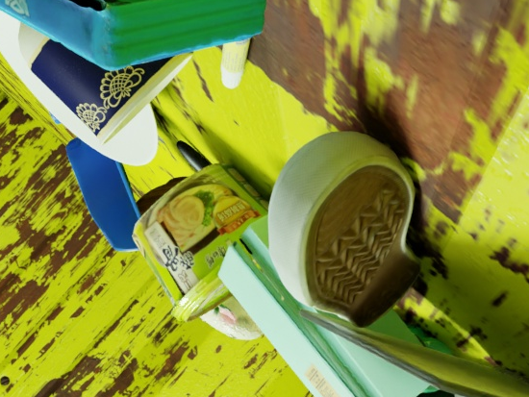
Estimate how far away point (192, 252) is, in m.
0.786
